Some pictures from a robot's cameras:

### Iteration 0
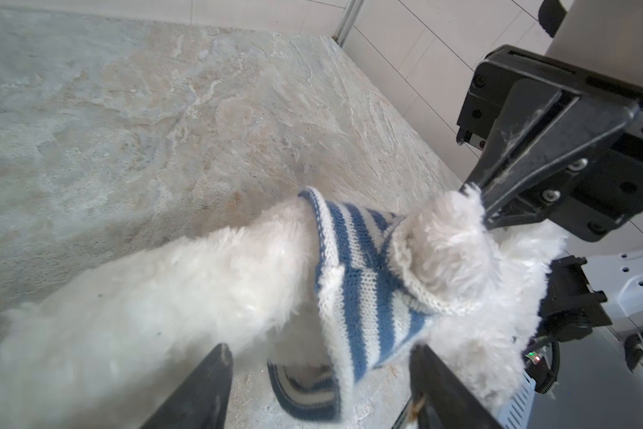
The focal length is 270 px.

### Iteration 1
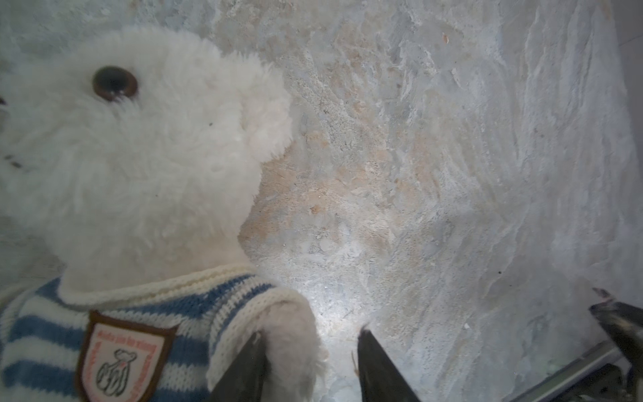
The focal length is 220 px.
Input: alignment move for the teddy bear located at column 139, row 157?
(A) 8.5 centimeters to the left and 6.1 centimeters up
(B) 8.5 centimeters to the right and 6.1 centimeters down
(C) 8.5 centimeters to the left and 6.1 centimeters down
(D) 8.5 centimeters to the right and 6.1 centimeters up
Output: A
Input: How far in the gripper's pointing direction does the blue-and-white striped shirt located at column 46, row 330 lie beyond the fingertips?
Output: 1.3 centimeters
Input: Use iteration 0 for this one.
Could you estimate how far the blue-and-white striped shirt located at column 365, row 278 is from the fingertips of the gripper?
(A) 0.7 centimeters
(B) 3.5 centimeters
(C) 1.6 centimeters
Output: B
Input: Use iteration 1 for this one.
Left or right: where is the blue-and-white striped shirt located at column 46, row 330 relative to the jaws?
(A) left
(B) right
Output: A
